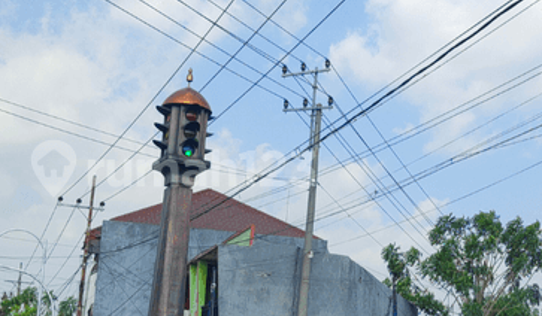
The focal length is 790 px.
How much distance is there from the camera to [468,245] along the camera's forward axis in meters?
37.0

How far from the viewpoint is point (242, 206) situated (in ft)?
160

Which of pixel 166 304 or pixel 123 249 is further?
pixel 123 249

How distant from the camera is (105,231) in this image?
139 feet

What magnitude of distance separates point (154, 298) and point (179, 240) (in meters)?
1.27

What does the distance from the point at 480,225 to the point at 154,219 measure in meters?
19.2

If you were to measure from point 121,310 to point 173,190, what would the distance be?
2759cm

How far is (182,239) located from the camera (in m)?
15.9

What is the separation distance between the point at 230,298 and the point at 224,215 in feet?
58.1

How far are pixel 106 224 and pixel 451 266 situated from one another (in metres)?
17.9

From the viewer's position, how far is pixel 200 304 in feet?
112

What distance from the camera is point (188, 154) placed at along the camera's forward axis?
15110mm

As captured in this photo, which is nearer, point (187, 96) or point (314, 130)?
point (187, 96)

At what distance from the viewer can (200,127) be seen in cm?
1587

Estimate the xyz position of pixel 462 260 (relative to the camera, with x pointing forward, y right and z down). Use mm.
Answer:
(37458, 8657, 4704)

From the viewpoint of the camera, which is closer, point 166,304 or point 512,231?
point 166,304

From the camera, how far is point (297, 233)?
1813 inches

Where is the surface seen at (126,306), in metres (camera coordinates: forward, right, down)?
(41.82, -7.78, 8.02)

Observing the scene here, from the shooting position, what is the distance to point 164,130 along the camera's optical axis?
52.7 ft

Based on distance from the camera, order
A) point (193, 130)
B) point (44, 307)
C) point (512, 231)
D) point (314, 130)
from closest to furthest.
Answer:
1. point (193, 130)
2. point (314, 130)
3. point (512, 231)
4. point (44, 307)

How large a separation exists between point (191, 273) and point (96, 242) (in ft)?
42.6

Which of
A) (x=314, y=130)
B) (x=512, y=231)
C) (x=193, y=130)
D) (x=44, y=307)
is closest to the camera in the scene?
(x=193, y=130)

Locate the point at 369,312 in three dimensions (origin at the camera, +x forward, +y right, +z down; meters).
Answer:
(32.75, 3.95, 6.30)
